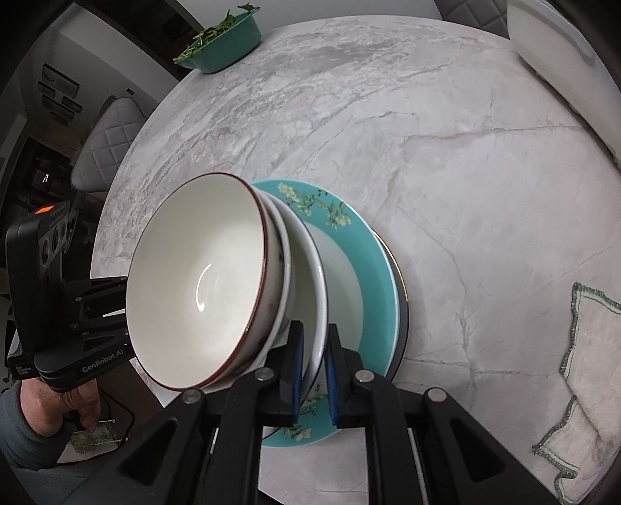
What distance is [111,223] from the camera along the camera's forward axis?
458 mm

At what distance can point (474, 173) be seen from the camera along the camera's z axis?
0.15 m

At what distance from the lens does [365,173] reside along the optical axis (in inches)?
7.39

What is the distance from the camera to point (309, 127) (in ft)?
0.73

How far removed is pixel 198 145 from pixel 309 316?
0.40m

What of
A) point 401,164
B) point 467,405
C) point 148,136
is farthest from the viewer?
point 148,136

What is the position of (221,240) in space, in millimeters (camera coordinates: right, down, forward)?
(-63, -20, 160)

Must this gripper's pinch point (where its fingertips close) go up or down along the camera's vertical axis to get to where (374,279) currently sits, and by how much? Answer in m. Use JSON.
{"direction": "up", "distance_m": 0.030}

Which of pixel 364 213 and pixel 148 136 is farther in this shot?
pixel 148 136

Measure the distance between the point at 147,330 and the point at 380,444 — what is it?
16.2cm

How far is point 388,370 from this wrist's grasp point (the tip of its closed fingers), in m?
0.06

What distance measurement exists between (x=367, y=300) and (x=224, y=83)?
54.7cm

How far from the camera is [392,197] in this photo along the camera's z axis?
17.5 centimetres

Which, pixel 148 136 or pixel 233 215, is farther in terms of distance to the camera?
pixel 148 136

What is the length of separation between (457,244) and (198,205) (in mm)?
188

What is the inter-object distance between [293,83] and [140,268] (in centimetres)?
29.6

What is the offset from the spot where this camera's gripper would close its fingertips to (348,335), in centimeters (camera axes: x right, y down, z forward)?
(2.5, 0.9, 2.7)

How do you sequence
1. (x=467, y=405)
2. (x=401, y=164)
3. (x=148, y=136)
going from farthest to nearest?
(x=148, y=136), (x=401, y=164), (x=467, y=405)

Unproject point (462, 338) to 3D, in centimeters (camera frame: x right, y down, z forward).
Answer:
(10.5, 4.8, 13.5)

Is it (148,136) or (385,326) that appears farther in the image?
(148,136)

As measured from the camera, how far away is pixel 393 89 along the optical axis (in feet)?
0.65

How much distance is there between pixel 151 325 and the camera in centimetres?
14.3

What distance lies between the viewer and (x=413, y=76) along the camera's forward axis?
0.19 metres

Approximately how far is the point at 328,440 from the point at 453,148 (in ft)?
0.87

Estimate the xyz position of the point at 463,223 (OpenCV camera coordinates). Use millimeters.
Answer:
(115, -34, 151)

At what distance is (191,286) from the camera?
0.529ft

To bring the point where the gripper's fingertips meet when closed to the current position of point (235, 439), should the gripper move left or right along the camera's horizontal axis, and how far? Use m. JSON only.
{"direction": "left", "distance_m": 0.022}
